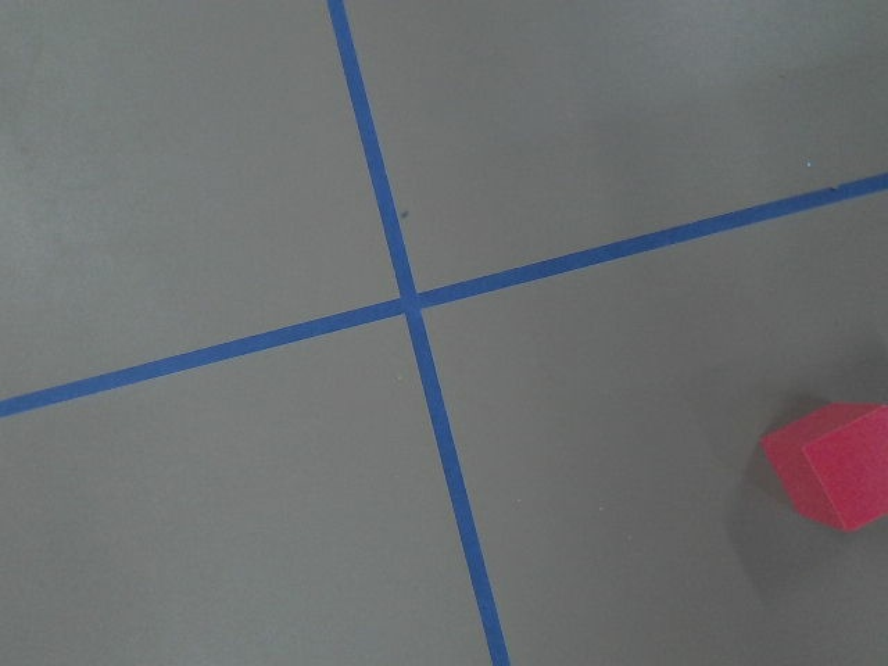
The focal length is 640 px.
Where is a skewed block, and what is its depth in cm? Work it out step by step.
Pixel: (827, 457)
Opposite edges: (824, 407), (824, 522)
Size in pixels = 522 - 407 = 115 px
Physical size ≈ 6.5 cm
Depth = focal length × physical size / size in pixels = 640 × 6.5 / 115 = 36.2 cm
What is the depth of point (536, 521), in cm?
38.0
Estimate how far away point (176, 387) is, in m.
0.393
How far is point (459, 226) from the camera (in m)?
0.396
